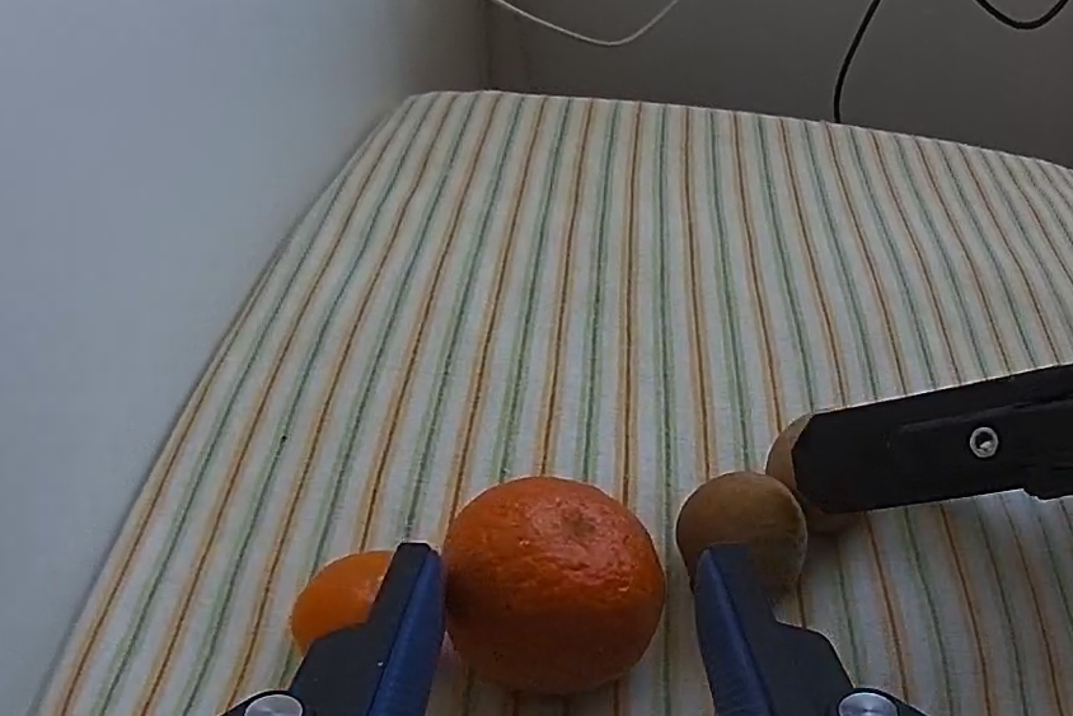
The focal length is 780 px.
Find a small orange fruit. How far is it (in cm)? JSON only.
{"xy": [554, 576], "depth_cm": 11.6}
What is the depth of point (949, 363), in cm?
19.6
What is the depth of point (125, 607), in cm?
14.0
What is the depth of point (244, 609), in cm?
14.3
